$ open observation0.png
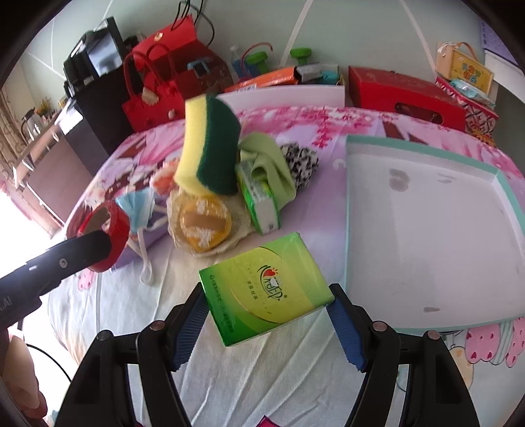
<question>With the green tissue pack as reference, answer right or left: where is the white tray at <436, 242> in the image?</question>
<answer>right</answer>
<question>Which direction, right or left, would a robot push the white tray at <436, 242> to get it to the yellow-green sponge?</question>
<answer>left</answer>
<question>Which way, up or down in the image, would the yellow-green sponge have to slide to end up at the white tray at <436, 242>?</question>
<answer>down</answer>
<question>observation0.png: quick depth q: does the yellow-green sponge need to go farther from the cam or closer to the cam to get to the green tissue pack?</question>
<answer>closer</answer>
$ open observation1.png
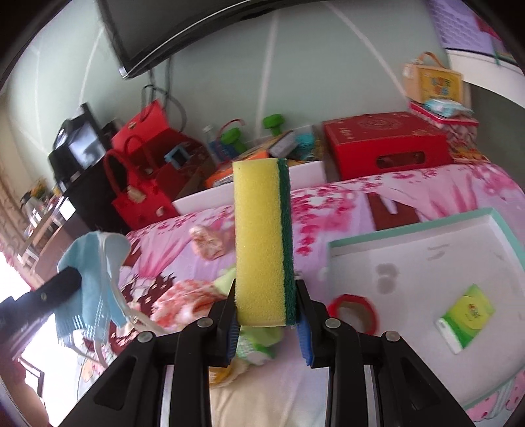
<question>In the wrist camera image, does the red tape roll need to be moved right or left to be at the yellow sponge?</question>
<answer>left</answer>
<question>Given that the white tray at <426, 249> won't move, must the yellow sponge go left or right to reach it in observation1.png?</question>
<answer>right</answer>
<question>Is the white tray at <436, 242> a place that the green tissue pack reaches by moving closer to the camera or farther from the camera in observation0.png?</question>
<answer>farther</answer>
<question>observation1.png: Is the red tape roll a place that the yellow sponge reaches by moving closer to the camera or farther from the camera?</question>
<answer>farther</answer>
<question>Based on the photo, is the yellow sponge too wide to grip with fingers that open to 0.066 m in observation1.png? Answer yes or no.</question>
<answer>No.</answer>
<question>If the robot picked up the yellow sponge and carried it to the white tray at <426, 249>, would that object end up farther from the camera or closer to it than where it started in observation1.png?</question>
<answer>farther</answer>
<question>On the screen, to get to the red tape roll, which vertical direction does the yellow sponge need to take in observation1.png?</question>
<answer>down</answer>
